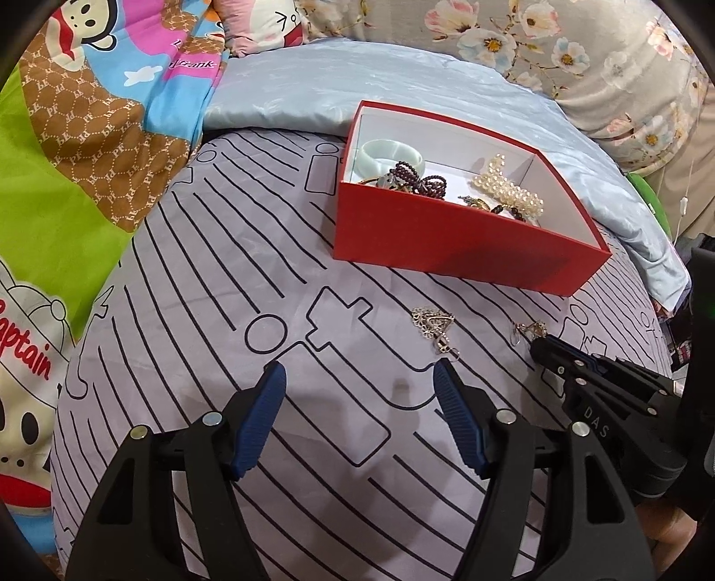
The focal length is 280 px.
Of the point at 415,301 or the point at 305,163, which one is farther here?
the point at 305,163

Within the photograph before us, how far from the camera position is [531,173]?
27.5cm

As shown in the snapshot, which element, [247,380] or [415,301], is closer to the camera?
[247,380]

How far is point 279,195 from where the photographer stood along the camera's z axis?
0.225 metres

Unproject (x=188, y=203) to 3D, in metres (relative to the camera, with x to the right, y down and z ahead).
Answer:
(-0.156, -0.080, 0.210)

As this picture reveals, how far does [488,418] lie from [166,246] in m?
0.234

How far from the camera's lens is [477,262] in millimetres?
184

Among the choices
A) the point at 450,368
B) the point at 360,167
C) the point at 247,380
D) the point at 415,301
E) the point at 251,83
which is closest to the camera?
the point at 450,368

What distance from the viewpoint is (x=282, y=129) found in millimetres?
303

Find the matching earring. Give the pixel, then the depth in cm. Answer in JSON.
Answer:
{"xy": [435, 328], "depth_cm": 17.3}

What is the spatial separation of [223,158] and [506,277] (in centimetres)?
30.7

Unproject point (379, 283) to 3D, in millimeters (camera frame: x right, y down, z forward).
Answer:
(15, -4, 188)

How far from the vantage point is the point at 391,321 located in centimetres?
17.4

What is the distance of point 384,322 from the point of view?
6.80 inches

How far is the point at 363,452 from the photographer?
0.128m

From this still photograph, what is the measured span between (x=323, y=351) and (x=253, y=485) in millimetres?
88

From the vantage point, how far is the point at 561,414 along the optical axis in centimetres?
14.6

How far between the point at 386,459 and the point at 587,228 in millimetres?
255
